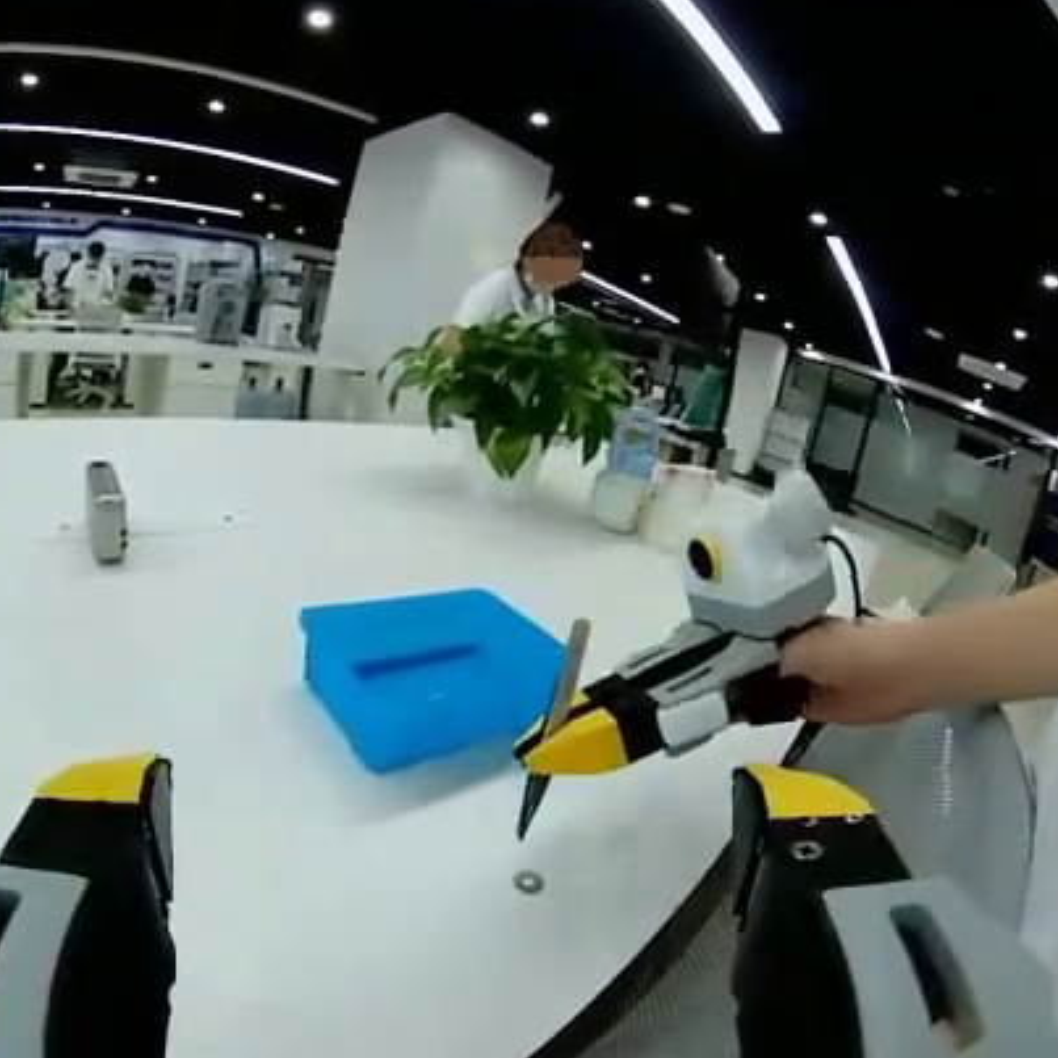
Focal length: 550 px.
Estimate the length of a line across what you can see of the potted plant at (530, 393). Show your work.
True size: about 33.1 cm
Edge pixels: (428, 412), (627, 376)
Size in the image = sqrt((627 - 428)^2 + (412 - 376)^2) = 202 px
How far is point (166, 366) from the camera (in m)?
2.431
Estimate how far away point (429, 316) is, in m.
3.163
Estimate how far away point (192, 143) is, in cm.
375.3
